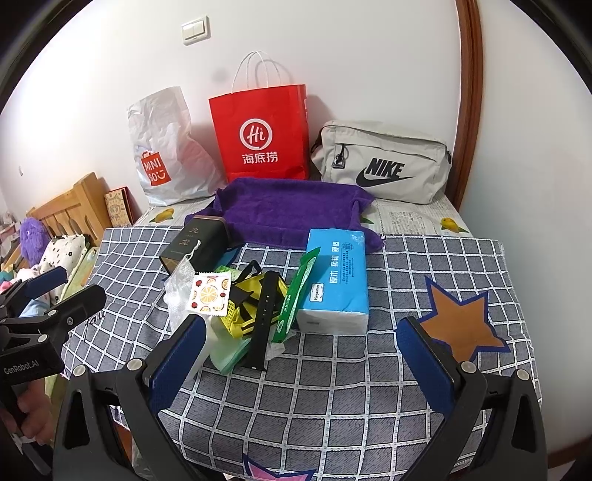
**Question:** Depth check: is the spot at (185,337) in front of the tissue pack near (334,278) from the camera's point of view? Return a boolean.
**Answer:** True

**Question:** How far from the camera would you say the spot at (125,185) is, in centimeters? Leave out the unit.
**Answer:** 75.2

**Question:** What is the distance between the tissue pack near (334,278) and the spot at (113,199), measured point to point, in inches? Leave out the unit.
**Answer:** 40.9

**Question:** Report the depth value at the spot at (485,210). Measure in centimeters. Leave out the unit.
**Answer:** 50.7

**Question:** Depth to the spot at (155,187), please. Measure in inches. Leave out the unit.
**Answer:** 20.9

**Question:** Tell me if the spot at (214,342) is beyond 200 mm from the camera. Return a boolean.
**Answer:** True

